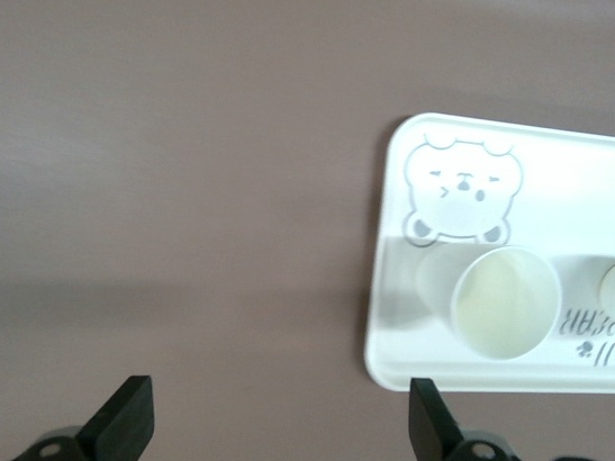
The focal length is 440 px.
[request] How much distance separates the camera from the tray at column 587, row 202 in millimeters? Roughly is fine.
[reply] 366 mm
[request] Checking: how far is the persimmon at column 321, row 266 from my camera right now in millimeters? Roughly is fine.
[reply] not in the image
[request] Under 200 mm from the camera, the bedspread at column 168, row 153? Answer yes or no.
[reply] not in view
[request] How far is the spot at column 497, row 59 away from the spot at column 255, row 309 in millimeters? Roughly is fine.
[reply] 273 mm
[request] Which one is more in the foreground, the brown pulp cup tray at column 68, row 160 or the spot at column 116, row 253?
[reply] no brown pulp cup tray in this image
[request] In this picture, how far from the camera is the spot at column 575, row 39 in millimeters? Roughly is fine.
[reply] 351 mm
